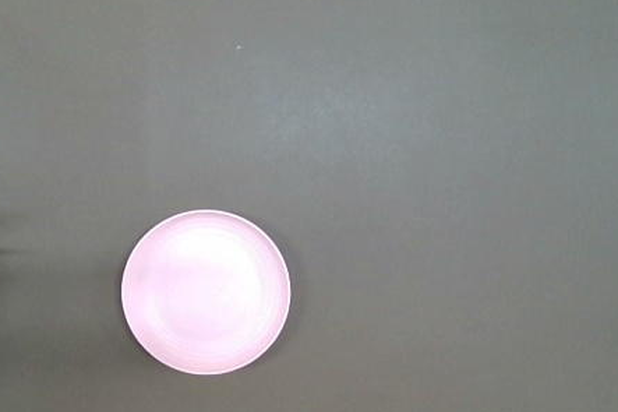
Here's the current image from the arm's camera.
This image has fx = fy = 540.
<question>For a 40cm opening, is the pale pink plate narrow enough?</question>
<answer>yep</answer>
